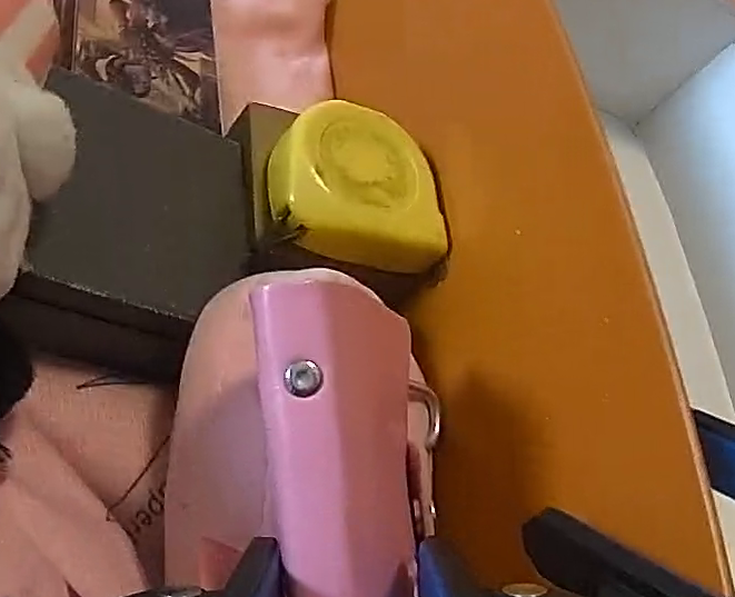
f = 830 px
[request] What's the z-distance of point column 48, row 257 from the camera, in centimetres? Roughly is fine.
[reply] Roughly 19 centimetres from the viewpoint.
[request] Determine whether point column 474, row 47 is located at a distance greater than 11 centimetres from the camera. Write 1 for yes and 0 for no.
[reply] 1
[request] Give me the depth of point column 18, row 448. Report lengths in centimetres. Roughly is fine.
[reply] 18 centimetres from the camera.
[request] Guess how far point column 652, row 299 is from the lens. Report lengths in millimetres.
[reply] Approximately 187 millimetres.
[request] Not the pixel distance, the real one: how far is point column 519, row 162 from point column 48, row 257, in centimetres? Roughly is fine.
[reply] I'd say 13 centimetres.
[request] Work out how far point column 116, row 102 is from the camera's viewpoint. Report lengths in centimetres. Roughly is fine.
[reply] The camera is 23 centimetres from point column 116, row 102.
